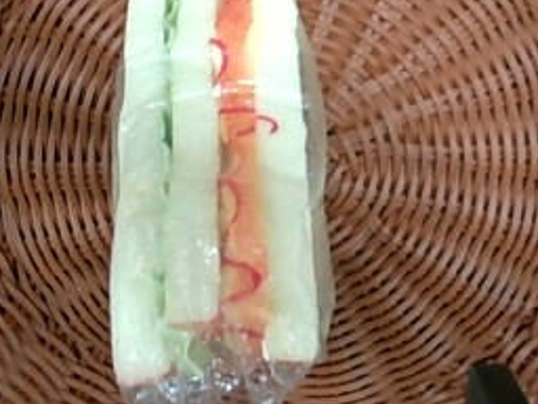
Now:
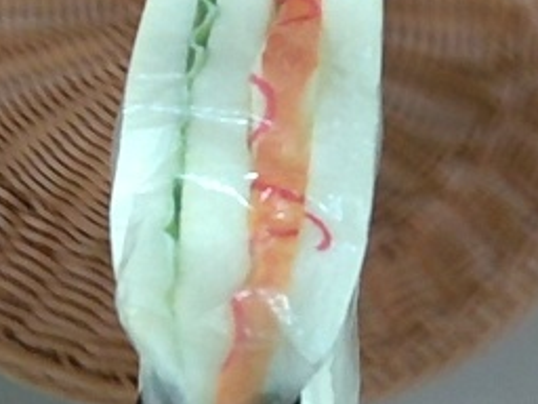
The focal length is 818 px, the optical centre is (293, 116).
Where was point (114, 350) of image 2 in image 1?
out of view
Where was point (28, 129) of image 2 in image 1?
[86, 273]
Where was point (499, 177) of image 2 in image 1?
out of view
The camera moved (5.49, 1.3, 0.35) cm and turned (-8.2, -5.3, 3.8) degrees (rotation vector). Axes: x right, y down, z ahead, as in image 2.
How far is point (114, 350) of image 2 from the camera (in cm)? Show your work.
Match in image 1: out of view, so can't triangulate
Depth by eye: about 29.8 cm
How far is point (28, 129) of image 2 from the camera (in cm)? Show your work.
Match in image 1: (86, 273)
Lens distortion: small
Without the rotation = (86, 273) rotated by (8.2, 5.3, -3.8) degrees = (174, 163)
Disparity in x = 174 - 28 = 146 px
Pixels from centre = 174 - 293 = -119 px
Depth = (focal length * move right - pixels from centre * move ahead) / disparity = (818 * 5.49 - (-119) * 0.35) / 146 = (4490.82 - (-41.65)) / 146 = 4532.47 / 146 = 31.0 cm
